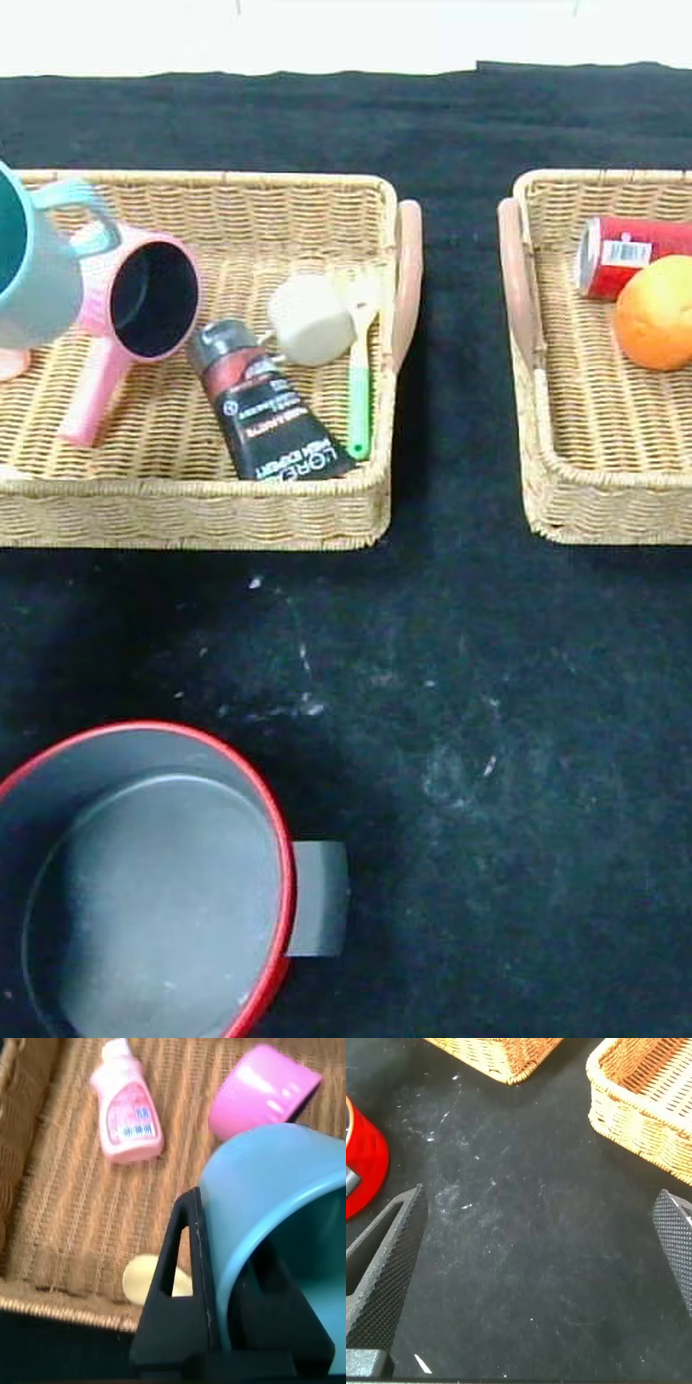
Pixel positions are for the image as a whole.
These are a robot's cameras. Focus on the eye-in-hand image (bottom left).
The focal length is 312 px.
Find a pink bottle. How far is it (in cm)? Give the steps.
Location: (126, 1104)
Opposite edges: (98, 1105), (150, 1095)
Apparent span = √((150 - 98)² + (1105 - 1095)²) = 53 px
Real span ≈ 4.7 cm
Distance from the camera = focal length × real span / apparent span = 312 × 4.7 / 53 = 27.7 cm
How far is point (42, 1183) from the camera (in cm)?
28.3
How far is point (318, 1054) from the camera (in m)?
0.32
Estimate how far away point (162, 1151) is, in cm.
29.5
